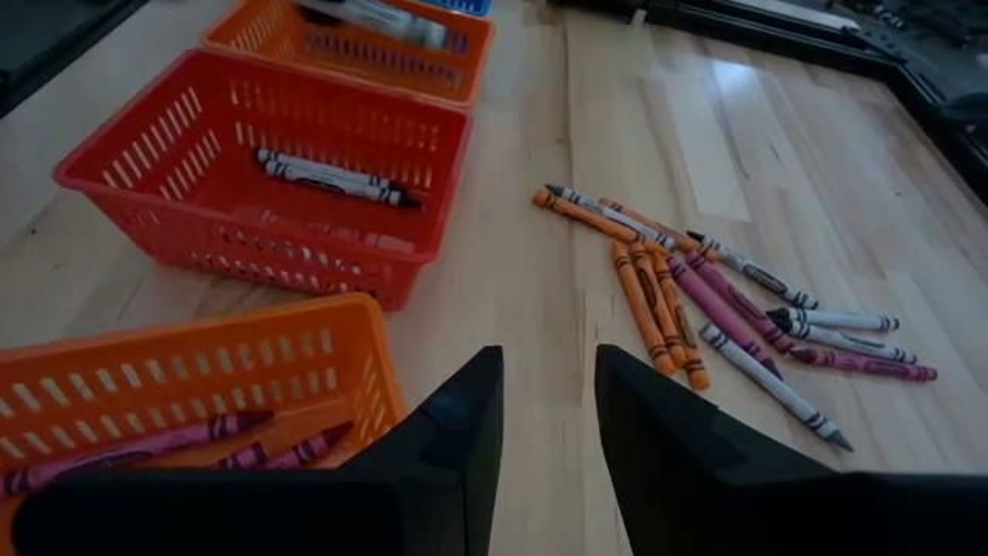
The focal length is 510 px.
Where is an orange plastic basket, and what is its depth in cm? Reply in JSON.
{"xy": [266, 31], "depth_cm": 32.1}
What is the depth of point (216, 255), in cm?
22.6
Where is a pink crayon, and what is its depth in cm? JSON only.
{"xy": [690, 284], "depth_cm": 30.0}
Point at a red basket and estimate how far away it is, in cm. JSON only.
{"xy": [165, 170], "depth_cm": 24.5}
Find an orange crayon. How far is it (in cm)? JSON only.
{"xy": [619, 254], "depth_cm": 30.3}
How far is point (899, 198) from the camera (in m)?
0.424
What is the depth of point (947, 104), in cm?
51.1
